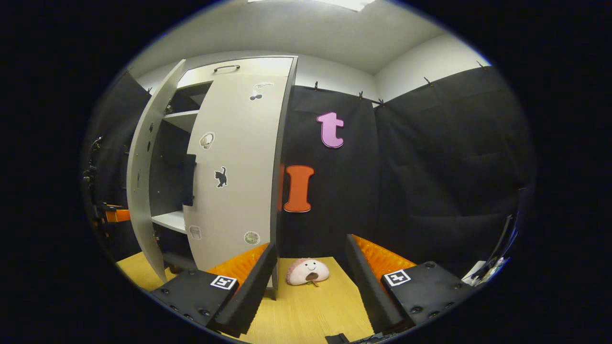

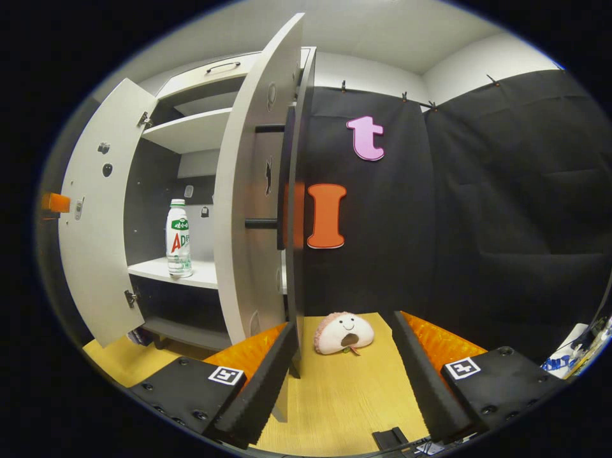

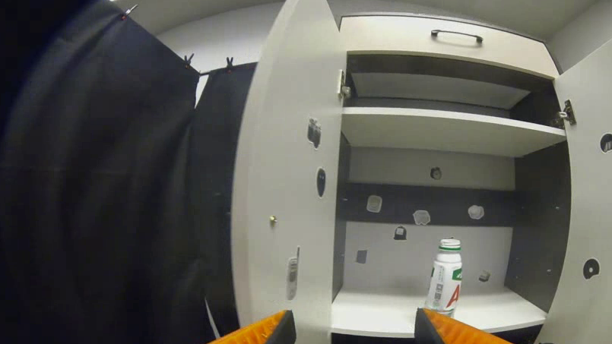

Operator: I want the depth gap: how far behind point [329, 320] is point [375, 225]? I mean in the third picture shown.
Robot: 10.6in
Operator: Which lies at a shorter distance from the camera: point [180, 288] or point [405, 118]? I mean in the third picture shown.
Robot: point [405, 118]
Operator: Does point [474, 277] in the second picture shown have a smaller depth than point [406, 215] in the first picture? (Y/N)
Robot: Y
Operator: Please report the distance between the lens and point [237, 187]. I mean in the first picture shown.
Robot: 15.1in
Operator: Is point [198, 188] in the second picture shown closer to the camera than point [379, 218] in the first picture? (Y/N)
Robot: Y
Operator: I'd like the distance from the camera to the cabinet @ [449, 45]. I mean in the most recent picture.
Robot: 14.9in
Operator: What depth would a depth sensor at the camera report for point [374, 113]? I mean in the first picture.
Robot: 45.1in
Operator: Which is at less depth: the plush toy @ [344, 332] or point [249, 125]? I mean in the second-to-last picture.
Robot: point [249, 125]
